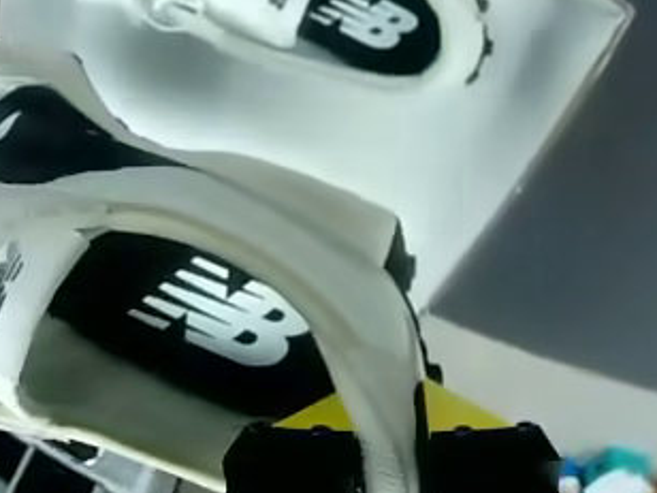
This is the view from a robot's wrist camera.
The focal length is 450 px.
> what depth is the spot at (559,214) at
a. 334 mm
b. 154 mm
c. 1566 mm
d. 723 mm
a
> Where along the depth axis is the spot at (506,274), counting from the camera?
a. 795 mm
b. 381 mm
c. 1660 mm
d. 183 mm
b
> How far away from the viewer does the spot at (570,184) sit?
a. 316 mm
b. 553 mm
a
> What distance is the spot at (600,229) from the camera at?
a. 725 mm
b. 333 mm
b
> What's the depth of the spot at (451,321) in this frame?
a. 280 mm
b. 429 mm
b
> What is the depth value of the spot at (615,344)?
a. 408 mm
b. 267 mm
a
